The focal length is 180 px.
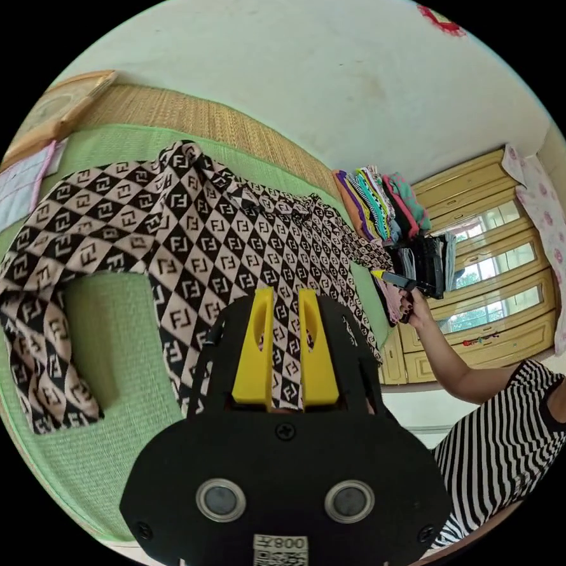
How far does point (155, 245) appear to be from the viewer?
197 millimetres

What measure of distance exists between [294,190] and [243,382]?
23.10 inches

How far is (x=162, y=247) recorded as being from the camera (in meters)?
0.204

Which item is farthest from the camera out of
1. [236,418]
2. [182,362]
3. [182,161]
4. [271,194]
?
[271,194]

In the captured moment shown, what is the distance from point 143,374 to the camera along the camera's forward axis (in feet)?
0.531

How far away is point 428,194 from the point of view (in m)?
1.162

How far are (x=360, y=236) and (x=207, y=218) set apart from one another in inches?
27.87

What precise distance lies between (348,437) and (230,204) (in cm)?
37.6

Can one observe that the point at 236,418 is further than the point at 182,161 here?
No

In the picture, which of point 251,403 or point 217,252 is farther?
point 217,252

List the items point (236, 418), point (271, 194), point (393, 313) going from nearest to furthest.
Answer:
point (236, 418), point (271, 194), point (393, 313)

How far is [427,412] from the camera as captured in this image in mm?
1113

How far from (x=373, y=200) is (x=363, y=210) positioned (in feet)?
0.261

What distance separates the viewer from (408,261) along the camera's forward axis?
1.023 meters

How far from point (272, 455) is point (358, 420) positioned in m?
0.030

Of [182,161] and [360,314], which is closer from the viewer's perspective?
[182,161]

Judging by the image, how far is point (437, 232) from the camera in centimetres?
113.2

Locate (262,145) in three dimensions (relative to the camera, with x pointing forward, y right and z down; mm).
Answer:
(514, -71, -473)

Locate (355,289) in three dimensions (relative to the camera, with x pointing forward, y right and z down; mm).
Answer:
(555, 236, 18)

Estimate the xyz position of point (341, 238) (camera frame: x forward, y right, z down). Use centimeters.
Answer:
(60.1, 20.4, -15.8)

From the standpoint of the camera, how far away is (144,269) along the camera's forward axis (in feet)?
0.600

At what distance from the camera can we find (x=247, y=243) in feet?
1.077

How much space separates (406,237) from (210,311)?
1.373 metres
